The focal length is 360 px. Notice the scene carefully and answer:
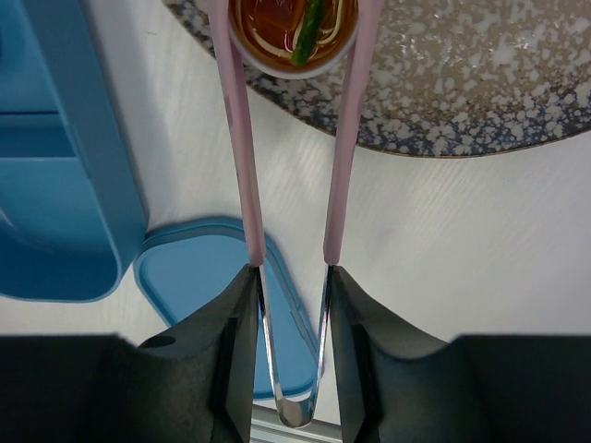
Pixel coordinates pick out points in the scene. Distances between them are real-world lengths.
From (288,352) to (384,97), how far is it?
20.2 cm

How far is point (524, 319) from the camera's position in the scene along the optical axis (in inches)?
10.20

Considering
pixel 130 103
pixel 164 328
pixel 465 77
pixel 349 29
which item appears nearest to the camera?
pixel 349 29

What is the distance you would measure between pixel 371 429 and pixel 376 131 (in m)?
0.128

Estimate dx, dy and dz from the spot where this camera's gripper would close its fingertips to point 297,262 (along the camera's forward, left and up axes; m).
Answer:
(0.089, -0.001, -0.005)

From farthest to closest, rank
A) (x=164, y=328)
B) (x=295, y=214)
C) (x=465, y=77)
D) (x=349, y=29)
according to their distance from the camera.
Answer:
(x=164, y=328), (x=295, y=214), (x=465, y=77), (x=349, y=29)

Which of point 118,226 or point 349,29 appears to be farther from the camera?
point 118,226

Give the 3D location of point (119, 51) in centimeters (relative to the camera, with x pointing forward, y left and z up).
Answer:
(16.7, 8.4, 8.1)

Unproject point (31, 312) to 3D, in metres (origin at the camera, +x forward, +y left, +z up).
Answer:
(0.283, 0.211, -0.069)

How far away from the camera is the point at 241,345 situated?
7.8cm

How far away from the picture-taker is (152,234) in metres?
0.226

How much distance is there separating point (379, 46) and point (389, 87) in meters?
0.018

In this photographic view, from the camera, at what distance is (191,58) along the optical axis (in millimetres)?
168

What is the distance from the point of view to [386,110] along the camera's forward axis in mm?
164

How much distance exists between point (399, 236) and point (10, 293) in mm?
231

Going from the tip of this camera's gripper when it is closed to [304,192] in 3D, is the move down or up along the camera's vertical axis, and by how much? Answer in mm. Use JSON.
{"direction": "up", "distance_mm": 38}

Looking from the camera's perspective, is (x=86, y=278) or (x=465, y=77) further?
(x=86, y=278)

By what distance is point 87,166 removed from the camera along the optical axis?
15.6 centimetres

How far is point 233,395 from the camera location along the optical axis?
7.0 cm

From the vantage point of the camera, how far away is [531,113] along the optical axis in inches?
6.27

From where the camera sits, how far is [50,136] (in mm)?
174

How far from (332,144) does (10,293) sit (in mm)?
203

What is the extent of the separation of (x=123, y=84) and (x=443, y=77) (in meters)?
0.151

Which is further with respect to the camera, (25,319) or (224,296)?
(25,319)

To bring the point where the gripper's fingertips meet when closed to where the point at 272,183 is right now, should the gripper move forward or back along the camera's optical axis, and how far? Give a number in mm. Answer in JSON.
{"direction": "forward", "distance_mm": 55}

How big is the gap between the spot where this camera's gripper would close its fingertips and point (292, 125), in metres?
0.078

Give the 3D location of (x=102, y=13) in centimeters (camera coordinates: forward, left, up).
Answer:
(15.8, 8.7, 9.4)
